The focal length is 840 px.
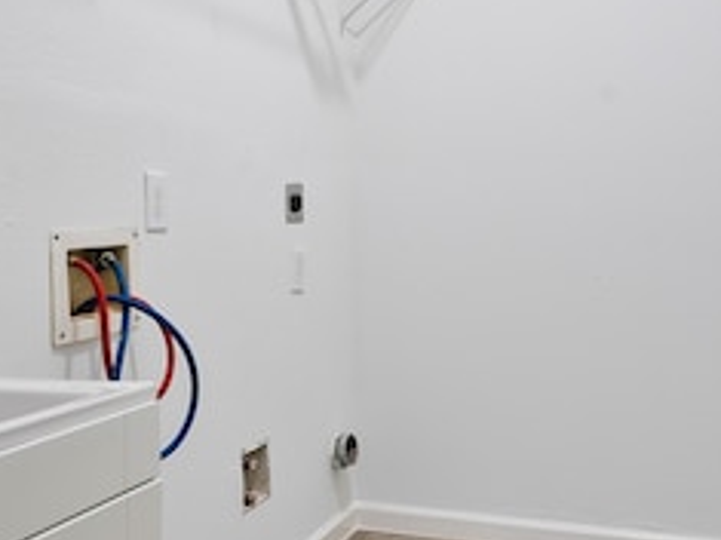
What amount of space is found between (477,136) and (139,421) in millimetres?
1879

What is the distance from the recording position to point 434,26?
2712 millimetres

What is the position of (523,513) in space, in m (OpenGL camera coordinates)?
(0.53, -0.77, -2.72)

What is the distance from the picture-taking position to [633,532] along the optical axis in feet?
8.50

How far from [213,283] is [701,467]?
1.56m

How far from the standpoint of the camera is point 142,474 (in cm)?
105

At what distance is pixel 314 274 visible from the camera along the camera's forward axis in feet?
8.50

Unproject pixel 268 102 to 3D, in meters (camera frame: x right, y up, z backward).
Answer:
(-0.24, 0.46, -2.30)

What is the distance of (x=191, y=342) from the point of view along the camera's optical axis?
1.98 meters

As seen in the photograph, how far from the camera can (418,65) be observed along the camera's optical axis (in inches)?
108

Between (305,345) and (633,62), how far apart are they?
132cm

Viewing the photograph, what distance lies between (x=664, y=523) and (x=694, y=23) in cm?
152

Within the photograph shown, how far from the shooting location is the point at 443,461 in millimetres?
2805

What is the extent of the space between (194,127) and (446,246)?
106 cm

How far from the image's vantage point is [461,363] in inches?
109

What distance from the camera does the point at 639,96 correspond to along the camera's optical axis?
2497mm

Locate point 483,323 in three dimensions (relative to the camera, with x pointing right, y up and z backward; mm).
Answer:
(408, -167, -2730)

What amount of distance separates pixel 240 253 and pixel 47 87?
76 cm
